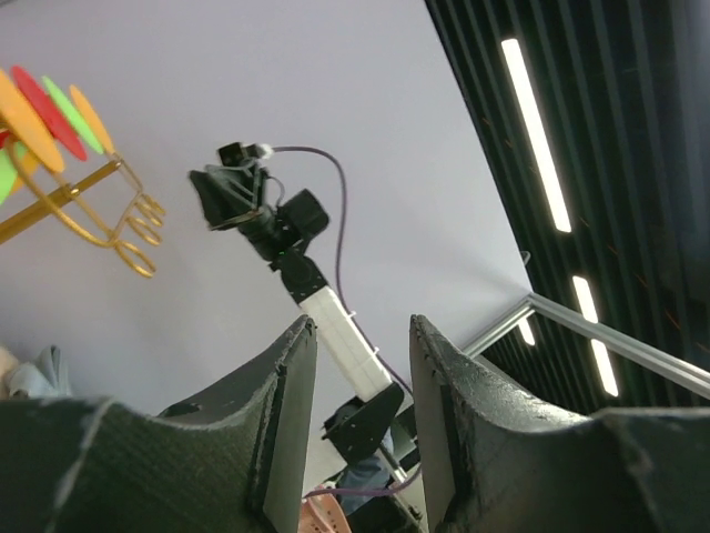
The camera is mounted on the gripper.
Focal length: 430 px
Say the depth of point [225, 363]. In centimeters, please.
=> about 88 cm
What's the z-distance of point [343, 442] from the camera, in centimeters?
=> about 62 cm
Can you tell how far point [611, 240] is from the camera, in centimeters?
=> about 261 cm
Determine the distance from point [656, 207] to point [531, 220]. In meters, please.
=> about 0.95 m
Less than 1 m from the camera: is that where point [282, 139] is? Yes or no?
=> yes
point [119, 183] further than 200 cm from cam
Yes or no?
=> no
